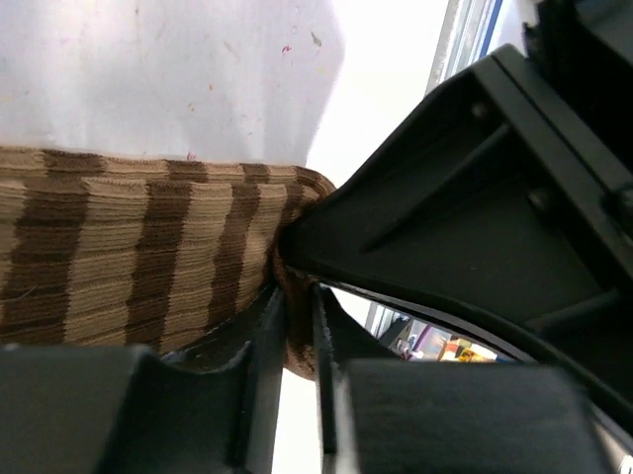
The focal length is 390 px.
- fingertip-to-half-rolled brown-and-cream striped cloth sock lateral offset: Left by 3.7 centimetres
